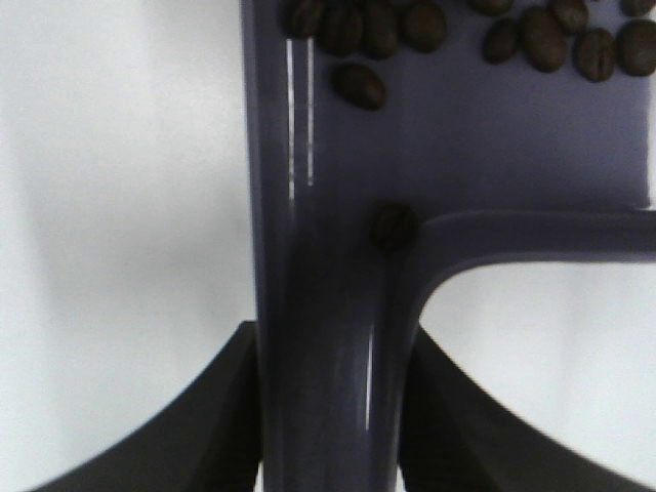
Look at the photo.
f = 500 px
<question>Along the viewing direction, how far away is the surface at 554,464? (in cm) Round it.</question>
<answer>About 6 centimeters from the camera.</answer>
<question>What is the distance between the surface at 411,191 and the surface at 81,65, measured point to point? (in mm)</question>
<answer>They're about 84 millimeters apart.</answer>
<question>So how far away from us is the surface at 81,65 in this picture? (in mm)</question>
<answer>I'd estimate 122 millimeters.</answer>
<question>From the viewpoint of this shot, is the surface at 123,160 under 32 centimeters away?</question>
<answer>Yep.</answer>
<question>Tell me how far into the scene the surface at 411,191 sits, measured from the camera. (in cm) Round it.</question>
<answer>The surface at 411,191 sits about 12 centimeters away.</answer>
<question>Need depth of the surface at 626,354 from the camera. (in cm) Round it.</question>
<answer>16 centimeters.</answer>
